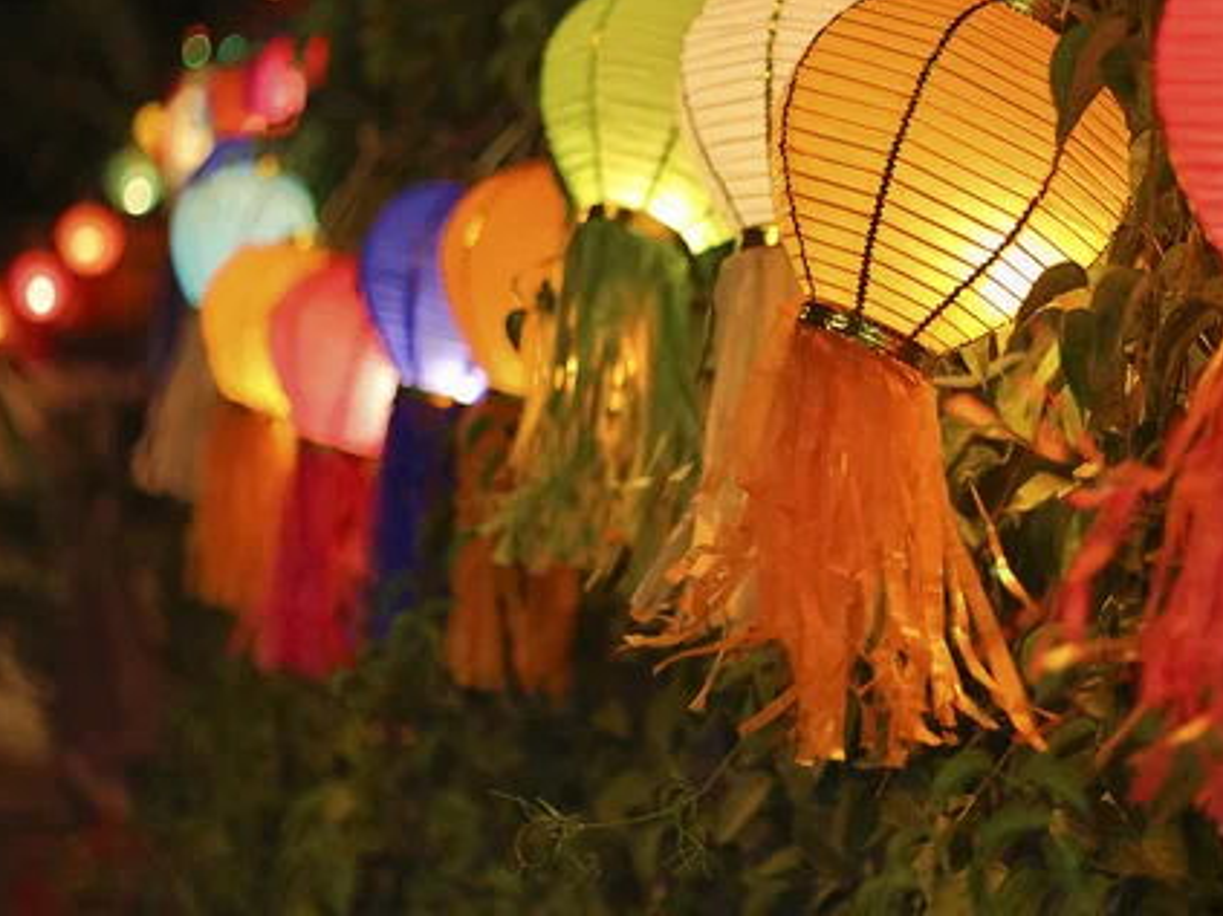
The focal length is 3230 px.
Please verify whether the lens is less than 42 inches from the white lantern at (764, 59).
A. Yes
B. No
B
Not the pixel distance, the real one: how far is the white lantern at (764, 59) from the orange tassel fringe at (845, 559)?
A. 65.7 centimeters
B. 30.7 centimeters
B
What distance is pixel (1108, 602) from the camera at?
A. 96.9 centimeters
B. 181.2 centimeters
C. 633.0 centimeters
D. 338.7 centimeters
B
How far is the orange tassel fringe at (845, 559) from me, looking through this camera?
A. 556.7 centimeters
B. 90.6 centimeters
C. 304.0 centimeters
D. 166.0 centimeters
D
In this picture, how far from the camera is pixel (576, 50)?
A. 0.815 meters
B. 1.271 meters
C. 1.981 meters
C
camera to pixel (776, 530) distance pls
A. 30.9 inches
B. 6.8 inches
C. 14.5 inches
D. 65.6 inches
D
